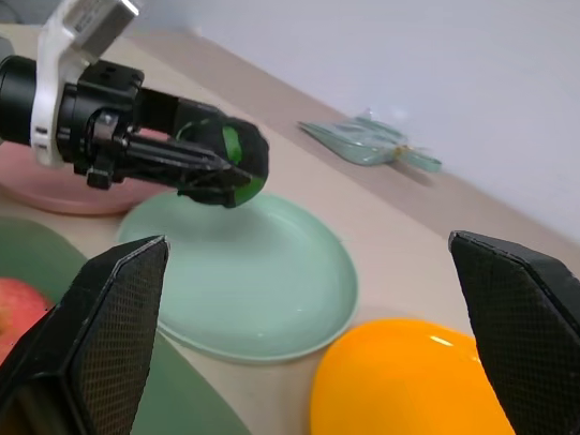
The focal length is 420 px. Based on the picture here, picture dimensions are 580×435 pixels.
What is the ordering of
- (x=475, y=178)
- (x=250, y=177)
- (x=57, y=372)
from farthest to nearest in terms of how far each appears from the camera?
1. (x=475, y=178)
2. (x=250, y=177)
3. (x=57, y=372)

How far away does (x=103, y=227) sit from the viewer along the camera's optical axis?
33.2 cm

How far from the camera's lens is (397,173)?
0.62 meters

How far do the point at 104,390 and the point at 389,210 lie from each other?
472mm

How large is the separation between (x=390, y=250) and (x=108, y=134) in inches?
12.11

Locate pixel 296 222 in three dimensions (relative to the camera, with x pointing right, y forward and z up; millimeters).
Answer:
(6, 400, -5)

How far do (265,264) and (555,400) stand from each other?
0.974 ft

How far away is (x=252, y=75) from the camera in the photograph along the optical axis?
2.571 feet

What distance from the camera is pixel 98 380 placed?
0.201 feet

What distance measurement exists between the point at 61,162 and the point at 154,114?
2.59 inches

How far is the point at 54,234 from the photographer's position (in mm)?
309

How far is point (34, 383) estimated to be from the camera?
52mm

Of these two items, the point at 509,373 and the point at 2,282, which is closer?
the point at 509,373

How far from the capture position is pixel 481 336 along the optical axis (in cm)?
9.0

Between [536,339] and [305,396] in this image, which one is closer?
[536,339]

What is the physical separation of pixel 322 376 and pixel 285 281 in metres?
0.10

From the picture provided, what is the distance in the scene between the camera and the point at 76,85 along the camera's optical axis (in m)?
0.22

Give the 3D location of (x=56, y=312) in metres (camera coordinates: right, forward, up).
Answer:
(-0.035, 0.062, -0.014)

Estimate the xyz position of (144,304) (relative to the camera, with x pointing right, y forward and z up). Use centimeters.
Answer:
(-2.9, 8.3, -1.8)

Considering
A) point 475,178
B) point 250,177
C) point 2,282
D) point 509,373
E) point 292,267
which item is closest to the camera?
point 509,373

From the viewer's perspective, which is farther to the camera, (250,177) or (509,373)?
(250,177)

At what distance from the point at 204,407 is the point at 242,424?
0.02 meters

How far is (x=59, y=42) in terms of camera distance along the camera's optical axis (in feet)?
0.66
